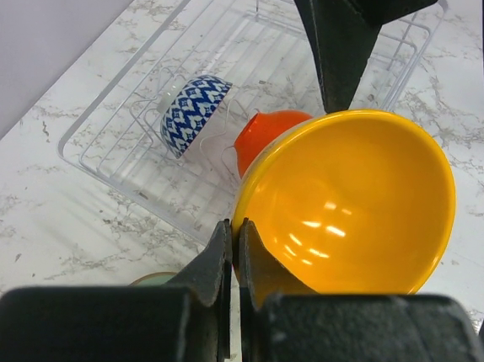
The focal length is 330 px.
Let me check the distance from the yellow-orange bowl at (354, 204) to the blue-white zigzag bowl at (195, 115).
Roughly 23 centimeters.
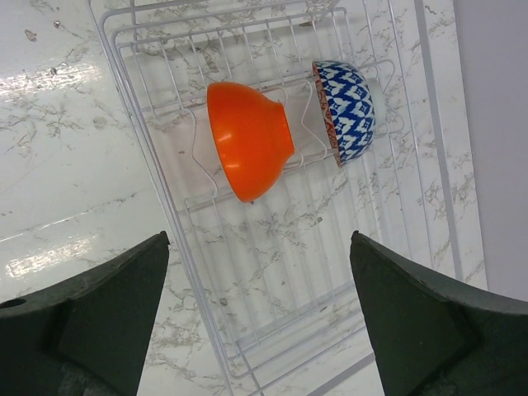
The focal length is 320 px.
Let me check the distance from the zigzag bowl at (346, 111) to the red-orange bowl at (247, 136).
Roughly 10 centimeters.
